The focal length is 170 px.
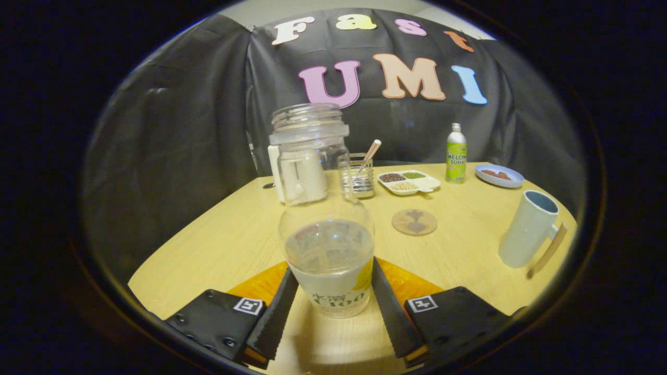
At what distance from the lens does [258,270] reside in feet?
0.70

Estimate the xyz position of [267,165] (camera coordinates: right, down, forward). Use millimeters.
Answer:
(-369, -169, 821)

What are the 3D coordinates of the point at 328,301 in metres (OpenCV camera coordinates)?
(-0.007, 0.094, 0.105)

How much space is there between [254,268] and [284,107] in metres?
0.80

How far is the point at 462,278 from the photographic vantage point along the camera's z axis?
0.495ft

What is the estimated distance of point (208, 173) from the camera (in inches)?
18.68

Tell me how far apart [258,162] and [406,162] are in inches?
29.43

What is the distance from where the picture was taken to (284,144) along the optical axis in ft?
0.25

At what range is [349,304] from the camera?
11.0 cm

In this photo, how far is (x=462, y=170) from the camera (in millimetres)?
389

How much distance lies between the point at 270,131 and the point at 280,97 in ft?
0.69

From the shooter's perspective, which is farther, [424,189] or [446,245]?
[424,189]

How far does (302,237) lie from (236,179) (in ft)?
2.23

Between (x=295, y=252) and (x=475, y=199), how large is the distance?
0.43 meters

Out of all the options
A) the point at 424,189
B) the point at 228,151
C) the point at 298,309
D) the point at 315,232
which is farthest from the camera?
the point at 228,151

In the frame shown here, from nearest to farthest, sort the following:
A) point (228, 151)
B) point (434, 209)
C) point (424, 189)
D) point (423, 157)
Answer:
point (434, 209), point (424, 189), point (228, 151), point (423, 157)

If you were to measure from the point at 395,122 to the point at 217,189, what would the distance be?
2.657ft

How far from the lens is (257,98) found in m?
0.66

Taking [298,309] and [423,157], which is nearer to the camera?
[298,309]

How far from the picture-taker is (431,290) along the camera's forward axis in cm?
8.0

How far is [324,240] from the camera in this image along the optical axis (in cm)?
8.9

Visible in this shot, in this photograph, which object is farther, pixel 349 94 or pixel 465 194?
pixel 349 94

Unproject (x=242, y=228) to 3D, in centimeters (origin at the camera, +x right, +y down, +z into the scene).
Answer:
(-21.7, 8.8, 33.5)
